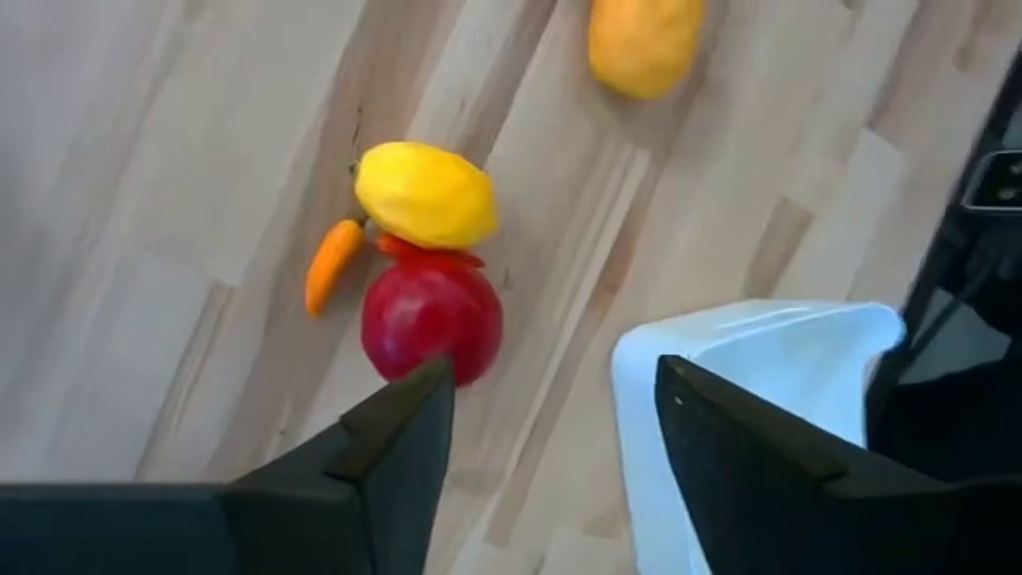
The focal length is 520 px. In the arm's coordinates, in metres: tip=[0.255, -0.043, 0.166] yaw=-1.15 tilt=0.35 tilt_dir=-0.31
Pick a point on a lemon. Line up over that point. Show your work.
Lemon: pixel (423, 192)
Spot straight below the gripper: (469, 309)
Gap right in the picture: about -0.020 m
Gap up in the picture: about 0.053 m
Picture right, in the arm's axes = (cos(yaw), sin(yaw)) = (cos(-1.15), sin(-1.15)) = (0.408, -0.913)
Picture up, in the arm's axes = (-sin(yaw), cos(yaw)) = (0.913, 0.408)
Move = gap right * picture right + gap up * picture up = -0.020 * (0.408, -0.913) + 0.053 * (0.913, 0.408) = (0.040, 0.040) m
New position = tip + move = (0.255, -0.043) + (0.040, 0.040) = (0.295, -0.003) m
Length of the move = sqrt(0.040^2 + 0.040^2) = 0.057 m
Lined up to begin with (within 0.02 m)? 0.057 >= 0.02, so no
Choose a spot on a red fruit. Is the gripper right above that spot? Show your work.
Red fruit: pixel (433, 317)
Spot straight below the gripper: (469, 309)
Gap right in the picture: about -0.016 m
Gap up in the picture: about -0.002 m
Picture right, in the arm's axes = (cos(yaw), sin(yaw)) = (cos(-1.15), sin(-1.15)) = (0.408, -0.913)
Picture up, in the arm's axes = (-sin(yaw), cos(yaw)) = (0.913, 0.408)
Move = gap right * picture right + gap up * picture up = -0.016 * (0.408, -0.913) + (-0.002) * (0.913, 0.408) = (-0.008, 0.014) m
New position = tip + move = (0.255, -0.043) + (-0.008, 0.014) = (0.247, -0.029) m
Length of the move = sqrt((-0.008)^2 + 0.014^2) = 0.016 m
Lined up (within 0.02 m)? 0.016 < 0.02, so yes
